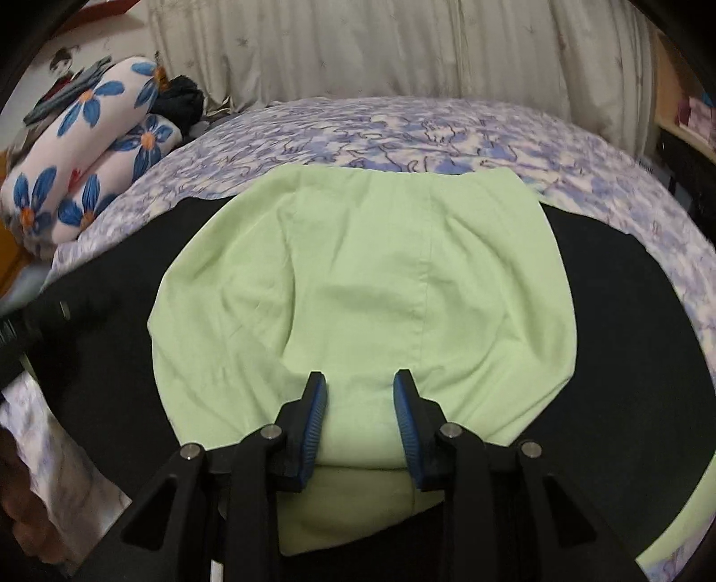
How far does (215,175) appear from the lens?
392mm

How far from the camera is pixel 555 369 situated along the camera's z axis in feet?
0.345

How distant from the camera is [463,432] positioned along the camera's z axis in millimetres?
75

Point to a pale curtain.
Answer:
(380, 45)

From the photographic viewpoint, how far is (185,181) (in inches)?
16.17

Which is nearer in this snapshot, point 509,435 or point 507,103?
point 509,435

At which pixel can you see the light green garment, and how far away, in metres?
(358, 286), 0.147 metres

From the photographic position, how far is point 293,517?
8.1cm

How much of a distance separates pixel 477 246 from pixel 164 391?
19.8cm

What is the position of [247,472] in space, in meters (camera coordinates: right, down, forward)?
(-0.029, 0.043, 0.058)

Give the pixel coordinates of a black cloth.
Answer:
[626,322]

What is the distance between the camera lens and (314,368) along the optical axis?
124mm

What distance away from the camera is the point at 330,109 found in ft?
2.075

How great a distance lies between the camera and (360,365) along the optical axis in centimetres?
12.4

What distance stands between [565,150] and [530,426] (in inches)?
22.86

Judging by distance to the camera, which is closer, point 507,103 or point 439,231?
point 439,231

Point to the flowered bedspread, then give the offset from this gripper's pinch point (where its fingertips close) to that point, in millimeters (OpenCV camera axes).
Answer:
[402,130], offset (77, -352, 281)

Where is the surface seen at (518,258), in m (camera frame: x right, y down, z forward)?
(0.096, -0.030, 0.143)

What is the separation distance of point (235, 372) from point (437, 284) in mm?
113

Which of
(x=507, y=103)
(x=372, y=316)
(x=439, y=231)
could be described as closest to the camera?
(x=372, y=316)

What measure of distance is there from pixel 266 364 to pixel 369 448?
0.201ft
